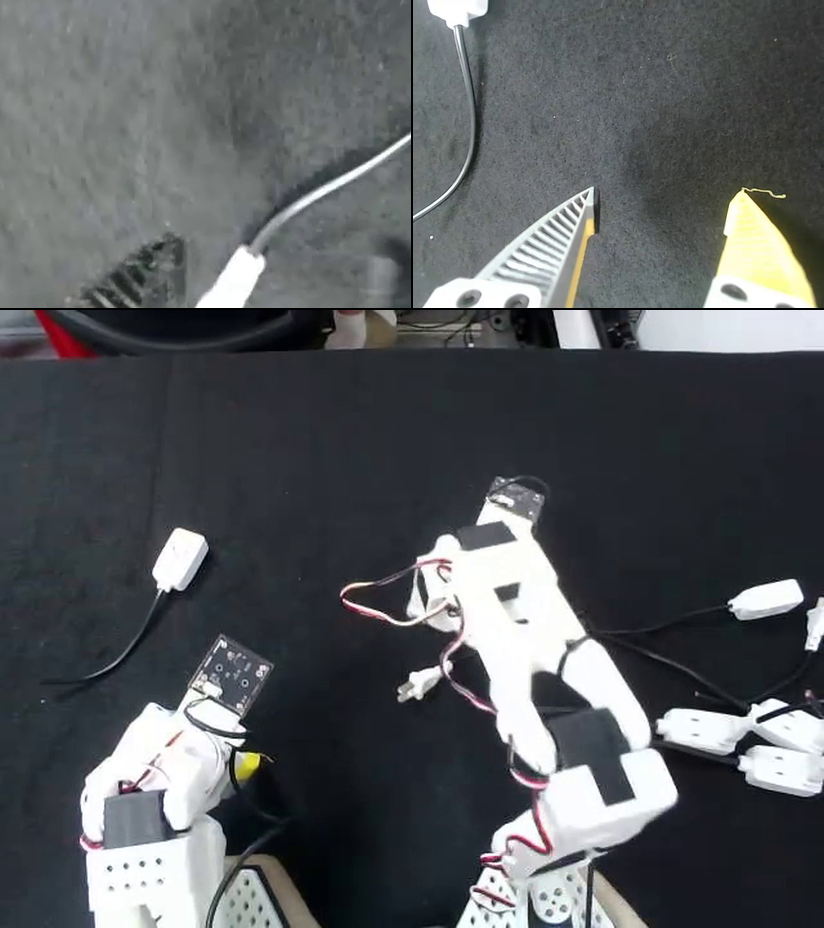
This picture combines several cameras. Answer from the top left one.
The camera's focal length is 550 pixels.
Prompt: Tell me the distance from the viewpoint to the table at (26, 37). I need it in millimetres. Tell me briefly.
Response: That's 131 mm.

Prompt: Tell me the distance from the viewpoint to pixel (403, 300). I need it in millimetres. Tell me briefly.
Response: That's 100 mm.

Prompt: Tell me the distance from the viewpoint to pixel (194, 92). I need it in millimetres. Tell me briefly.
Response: That's 130 mm.

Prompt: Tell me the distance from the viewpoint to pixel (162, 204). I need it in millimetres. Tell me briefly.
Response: That's 142 mm.

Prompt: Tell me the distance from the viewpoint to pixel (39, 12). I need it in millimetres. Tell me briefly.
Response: That's 129 mm.

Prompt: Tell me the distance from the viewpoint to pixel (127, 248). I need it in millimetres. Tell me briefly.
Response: That's 149 mm.

